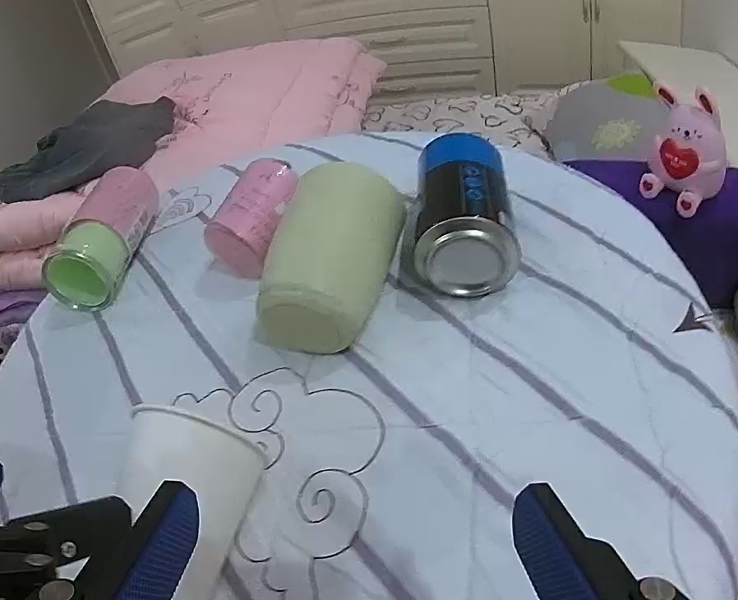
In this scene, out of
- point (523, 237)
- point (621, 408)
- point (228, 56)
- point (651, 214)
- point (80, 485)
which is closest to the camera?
point (621, 408)

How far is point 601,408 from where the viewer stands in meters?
0.249

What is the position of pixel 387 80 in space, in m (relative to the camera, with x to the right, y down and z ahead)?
(0.081, -0.920, 1.985)

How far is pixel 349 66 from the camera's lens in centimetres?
136.7

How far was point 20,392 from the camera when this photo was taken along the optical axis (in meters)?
0.342

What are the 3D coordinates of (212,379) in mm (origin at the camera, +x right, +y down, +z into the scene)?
(-101, 50, 315)

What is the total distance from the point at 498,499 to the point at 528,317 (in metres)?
0.121

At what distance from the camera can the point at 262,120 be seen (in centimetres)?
108.6

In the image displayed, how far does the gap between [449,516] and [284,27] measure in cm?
208.2

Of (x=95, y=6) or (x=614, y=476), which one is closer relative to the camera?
(x=614, y=476)

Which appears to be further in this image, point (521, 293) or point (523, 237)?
point (523, 237)

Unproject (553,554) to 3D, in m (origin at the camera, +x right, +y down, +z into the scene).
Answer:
(0.037, 0.049, 0.086)

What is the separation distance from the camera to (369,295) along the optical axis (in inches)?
11.96

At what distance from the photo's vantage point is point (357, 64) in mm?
1431

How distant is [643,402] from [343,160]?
0.348 metres

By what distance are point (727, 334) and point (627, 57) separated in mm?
1126

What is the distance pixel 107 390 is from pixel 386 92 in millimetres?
1959

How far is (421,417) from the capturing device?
26.7cm

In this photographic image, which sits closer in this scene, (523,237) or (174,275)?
(523,237)

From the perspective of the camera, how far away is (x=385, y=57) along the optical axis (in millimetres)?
1911

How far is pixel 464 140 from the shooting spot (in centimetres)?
35.3

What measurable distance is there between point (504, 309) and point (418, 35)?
6.092ft

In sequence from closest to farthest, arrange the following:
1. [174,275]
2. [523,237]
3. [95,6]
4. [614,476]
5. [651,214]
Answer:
1. [614,476]
2. [523,237]
3. [174,275]
4. [651,214]
5. [95,6]
